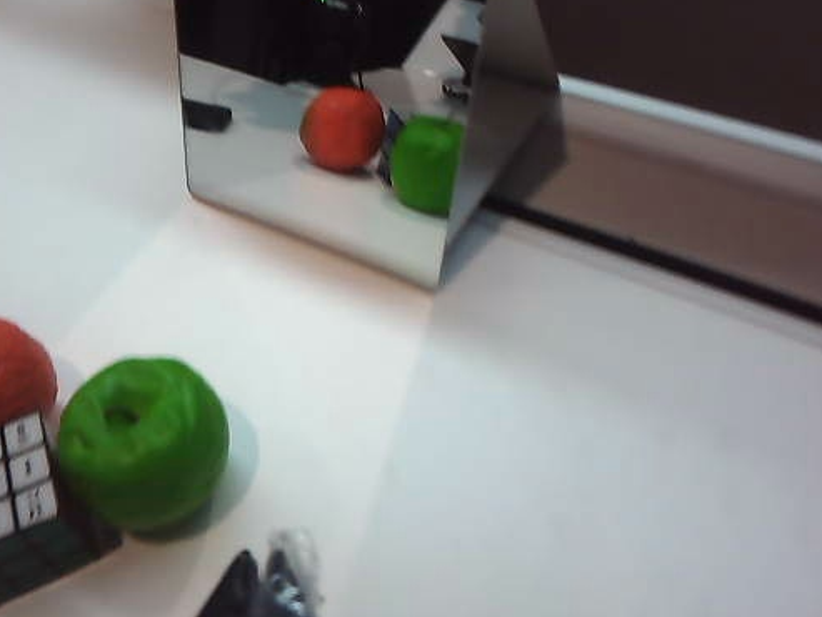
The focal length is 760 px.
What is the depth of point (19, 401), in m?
0.392
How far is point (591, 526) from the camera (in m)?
0.378
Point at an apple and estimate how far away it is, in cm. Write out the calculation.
Location: (144, 439)
Endpoints: (90, 378), (203, 508)
Apparent size = √((203 - 90)² + (508 - 378)²) = 172 px
Physical size ≈ 8.4 cm
Distance = focal length × physical size / apparent size = 760 × 8.4 / 172 = 37.1 cm
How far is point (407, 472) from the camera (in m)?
0.401
